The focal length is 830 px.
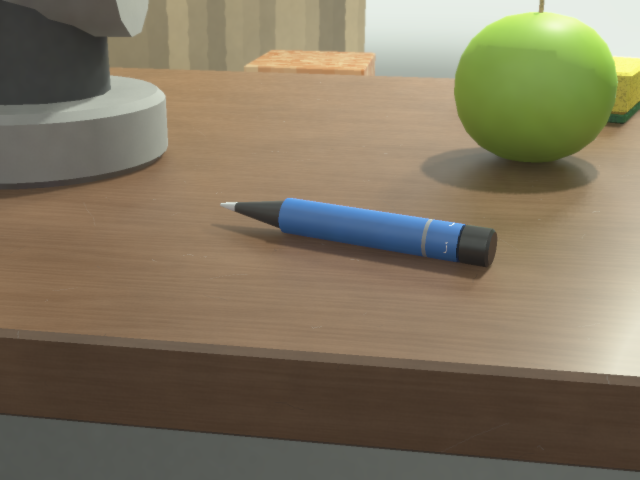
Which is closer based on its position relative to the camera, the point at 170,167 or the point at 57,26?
the point at 57,26

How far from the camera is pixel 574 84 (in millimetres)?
404

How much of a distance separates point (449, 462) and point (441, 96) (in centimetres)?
102.0

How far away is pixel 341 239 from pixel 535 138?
0.487 feet

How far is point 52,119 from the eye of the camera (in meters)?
0.382

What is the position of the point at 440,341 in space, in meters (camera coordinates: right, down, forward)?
(0.035, 0.030, 0.244)

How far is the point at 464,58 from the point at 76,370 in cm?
27.4

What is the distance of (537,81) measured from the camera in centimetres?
40.3

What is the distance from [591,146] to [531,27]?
10.5cm

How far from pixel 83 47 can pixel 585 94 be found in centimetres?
24.8

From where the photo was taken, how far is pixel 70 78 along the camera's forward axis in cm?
40.9

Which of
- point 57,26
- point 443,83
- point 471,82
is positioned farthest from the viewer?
point 443,83

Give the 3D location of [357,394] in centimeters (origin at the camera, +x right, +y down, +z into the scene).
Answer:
(1.1, 4.4, 23.7)

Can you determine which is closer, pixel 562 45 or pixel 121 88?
pixel 562 45

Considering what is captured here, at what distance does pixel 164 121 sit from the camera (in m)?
0.443

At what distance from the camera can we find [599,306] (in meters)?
0.269

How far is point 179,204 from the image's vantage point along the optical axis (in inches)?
14.54

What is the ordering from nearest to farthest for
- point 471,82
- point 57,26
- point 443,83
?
point 57,26 < point 471,82 < point 443,83

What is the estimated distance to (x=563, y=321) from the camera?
258 millimetres

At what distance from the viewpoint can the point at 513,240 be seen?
32.9 centimetres

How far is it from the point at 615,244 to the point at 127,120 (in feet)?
0.762

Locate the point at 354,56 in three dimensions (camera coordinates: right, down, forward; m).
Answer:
(0.107, -0.568, 2.576)
